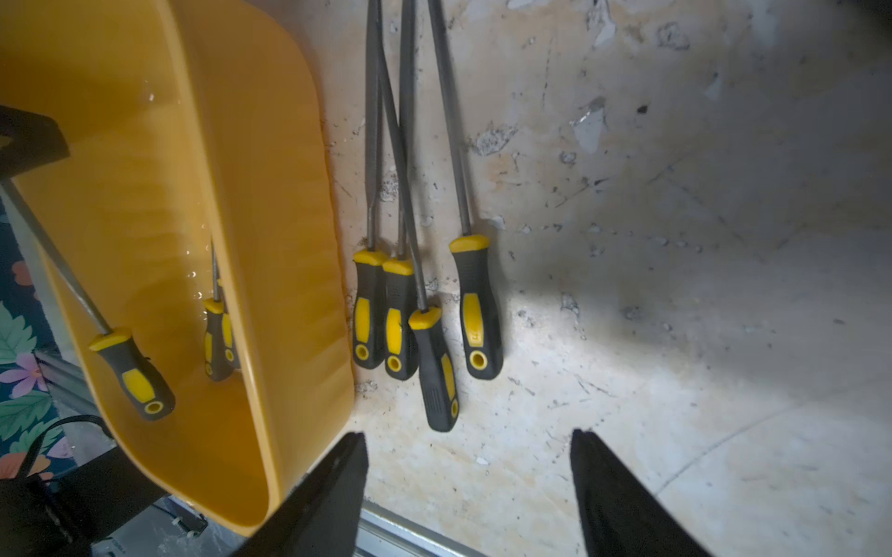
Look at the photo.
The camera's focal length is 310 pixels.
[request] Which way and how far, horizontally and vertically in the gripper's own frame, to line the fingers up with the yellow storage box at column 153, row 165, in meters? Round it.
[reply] left by 0.20, up by 0.06
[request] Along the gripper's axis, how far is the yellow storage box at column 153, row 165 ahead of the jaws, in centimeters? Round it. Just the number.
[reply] 14
